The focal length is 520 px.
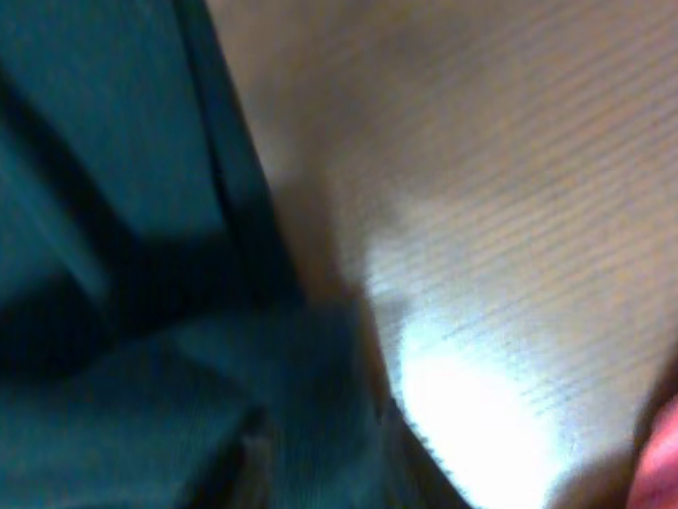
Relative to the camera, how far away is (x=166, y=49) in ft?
0.443

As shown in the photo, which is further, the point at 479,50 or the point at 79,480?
the point at 79,480

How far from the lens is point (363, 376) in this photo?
15.4cm

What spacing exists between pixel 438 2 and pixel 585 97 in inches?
1.79

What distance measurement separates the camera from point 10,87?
0.137 metres

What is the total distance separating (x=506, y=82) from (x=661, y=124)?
0.137ft

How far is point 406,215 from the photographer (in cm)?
14.8

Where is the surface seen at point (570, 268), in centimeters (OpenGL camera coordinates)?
(6.5, -0.4, -14.9)

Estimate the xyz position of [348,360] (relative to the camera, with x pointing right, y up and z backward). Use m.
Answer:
(0.003, -0.030, -0.151)

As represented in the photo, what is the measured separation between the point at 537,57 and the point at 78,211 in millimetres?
131

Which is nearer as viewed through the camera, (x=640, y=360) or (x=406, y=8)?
(x=406, y=8)

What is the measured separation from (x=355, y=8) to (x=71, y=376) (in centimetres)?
13.4

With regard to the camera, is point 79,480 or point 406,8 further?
point 79,480

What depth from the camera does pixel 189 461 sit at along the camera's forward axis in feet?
0.500

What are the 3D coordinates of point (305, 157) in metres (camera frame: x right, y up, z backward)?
(-0.009, 0.027, -0.145)

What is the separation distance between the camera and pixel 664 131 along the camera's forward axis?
138 mm

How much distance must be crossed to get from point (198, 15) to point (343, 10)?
0.038 metres

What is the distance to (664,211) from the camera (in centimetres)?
14.4

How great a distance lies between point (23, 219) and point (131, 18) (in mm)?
64

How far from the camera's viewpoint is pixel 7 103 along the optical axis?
138mm

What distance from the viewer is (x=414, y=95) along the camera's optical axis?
0.140 m
